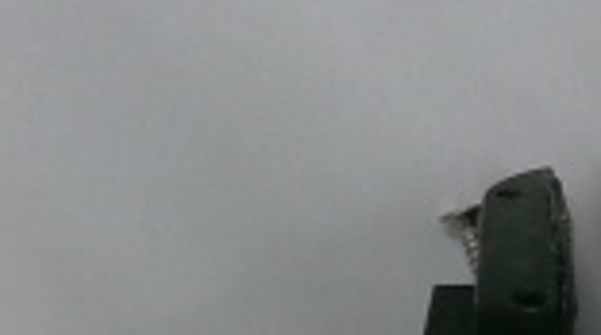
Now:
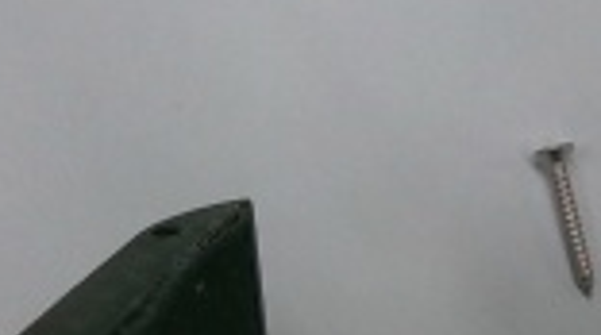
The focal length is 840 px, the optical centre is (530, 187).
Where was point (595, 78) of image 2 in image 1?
[512, 117]
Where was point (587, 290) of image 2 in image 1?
out of view
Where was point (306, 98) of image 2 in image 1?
[176, 171]
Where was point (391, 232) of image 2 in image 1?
[283, 324]
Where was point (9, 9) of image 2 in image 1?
out of view
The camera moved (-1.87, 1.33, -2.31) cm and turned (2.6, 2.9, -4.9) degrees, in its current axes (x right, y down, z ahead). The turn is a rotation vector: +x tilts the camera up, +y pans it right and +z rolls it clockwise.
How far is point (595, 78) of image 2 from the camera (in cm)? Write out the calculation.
Match in image 1: (512, 117)
Lens distortion: small
Corrected for the turn = (512, 117) rotated by (-2.6, -2.9, 4.9) degrees = (474, 152)
Parallax in x = 474 - 595 = -121 px
Pixels from centre = 474 - 530 = -56 px
Depth = (focal length · move right - pixels from centre · move ahead) / parallax = (840 · (-1.87) - (-56) · (-2.31)) / (-121) = (-1570.8 - 129.36) / (-121) = -1700.16 / (-121) = 14.1 cm
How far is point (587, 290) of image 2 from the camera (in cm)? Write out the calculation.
Match in image 1: out of view, so can't triangulate
Depth ≈ 13.3 cm
